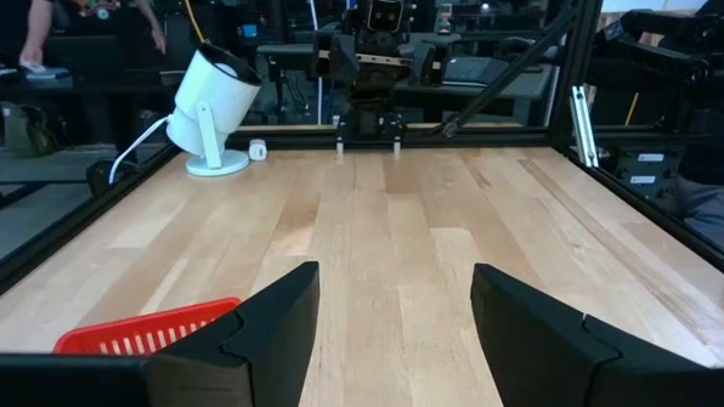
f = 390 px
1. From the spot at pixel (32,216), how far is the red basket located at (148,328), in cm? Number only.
268.6
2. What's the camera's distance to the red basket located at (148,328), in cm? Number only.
26.4
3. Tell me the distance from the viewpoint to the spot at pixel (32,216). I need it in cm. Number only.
226.2
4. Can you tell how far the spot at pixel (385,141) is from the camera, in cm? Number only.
75.2
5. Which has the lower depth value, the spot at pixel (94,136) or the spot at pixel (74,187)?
spot at pixel (74,187)
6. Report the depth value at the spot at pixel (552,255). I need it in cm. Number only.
42.7
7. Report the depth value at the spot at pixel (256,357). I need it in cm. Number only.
5.9
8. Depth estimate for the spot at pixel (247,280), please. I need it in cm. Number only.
39.3
